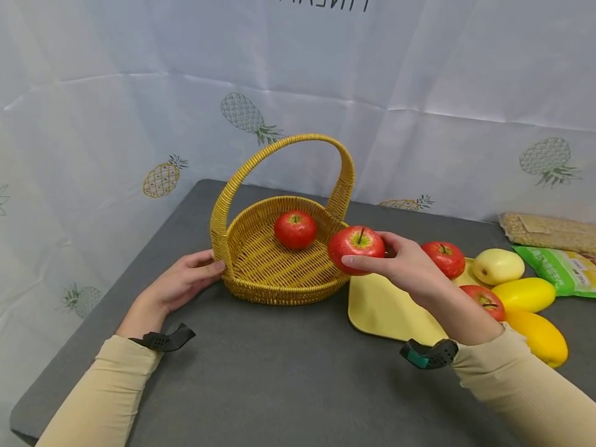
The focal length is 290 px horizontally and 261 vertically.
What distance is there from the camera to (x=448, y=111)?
531 mm

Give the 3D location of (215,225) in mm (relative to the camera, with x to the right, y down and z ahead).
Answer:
(-107, 2, 365)

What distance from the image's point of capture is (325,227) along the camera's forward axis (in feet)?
1.98

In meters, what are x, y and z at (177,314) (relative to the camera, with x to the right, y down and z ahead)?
(-0.198, 0.167, 0.464)

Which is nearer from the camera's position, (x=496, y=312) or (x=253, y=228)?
(x=496, y=312)

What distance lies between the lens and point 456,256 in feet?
1.74

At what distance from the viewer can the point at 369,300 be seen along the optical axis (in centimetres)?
51.5

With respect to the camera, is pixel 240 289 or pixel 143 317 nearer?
pixel 143 317

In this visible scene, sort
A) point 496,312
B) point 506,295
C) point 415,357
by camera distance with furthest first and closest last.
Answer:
point 506,295
point 496,312
point 415,357

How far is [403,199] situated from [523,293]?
0.31m

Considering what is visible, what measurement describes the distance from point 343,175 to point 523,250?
46.5 centimetres

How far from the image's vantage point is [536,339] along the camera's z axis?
425 mm

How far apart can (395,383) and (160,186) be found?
687mm

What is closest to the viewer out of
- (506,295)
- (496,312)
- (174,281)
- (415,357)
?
(415,357)

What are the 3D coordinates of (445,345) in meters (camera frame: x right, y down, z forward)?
(0.172, 0.159, 0.341)

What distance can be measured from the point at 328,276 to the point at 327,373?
0.19m

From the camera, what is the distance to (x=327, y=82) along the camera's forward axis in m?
0.52

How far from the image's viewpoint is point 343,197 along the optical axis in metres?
0.53

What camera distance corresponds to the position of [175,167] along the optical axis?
716 mm

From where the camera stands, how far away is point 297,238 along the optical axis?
1.758 ft

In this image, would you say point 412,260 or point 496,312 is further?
point 496,312

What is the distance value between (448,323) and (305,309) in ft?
0.74

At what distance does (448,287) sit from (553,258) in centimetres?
41.2
